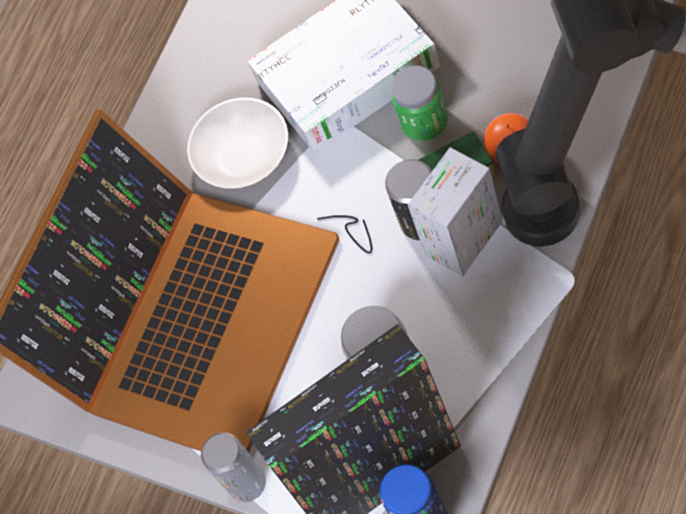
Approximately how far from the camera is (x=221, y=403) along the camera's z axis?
2.123 metres

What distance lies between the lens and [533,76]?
2.263 meters

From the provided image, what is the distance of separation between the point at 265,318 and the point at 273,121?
31.0 centimetres

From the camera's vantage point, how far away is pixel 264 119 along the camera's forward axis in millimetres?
2303

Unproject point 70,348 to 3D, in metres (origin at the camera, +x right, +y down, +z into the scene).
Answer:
(-0.367, 0.123, 2.120)

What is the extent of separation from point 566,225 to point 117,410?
2.164 feet

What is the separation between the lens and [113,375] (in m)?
2.174

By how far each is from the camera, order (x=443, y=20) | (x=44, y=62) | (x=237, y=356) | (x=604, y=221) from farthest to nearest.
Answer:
1. (x=44, y=62)
2. (x=604, y=221)
3. (x=443, y=20)
4. (x=237, y=356)

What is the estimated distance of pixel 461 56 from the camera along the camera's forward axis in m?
2.302

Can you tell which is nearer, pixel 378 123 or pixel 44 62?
pixel 378 123

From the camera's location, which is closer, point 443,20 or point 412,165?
point 412,165

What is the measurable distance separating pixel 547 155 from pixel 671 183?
41.27 inches

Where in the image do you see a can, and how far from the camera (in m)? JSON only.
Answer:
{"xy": [233, 467], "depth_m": 1.952}

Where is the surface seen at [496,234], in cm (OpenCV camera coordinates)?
(21.2, -3.1, 216.3)

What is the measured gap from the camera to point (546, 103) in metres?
1.895

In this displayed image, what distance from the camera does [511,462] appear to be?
278.2 cm

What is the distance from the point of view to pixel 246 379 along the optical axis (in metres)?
2.131

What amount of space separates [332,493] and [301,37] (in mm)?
723
